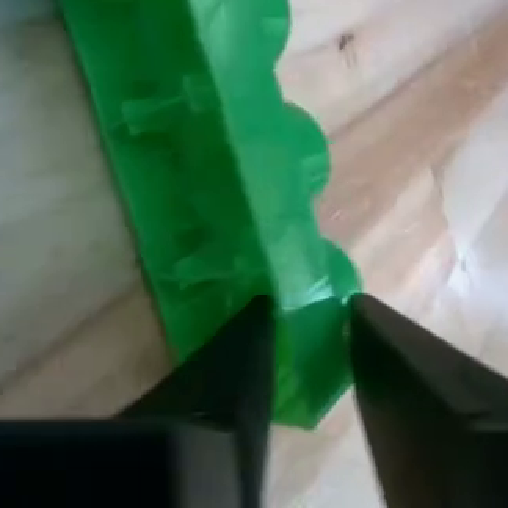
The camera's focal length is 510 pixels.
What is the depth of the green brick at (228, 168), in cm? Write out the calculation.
Actual size ≈ 4.2 cm
Endpoints: (124, 203), (323, 137)
Size in pixels = √((323 − 124)² + (203 − 137)²) = 210 px
Distance = focal length × actual size / size in pixels = 510 × 4.2 / 210 = 10.2 cm
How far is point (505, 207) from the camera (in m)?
0.255
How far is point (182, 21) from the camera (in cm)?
8.6
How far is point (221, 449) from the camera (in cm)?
4.9
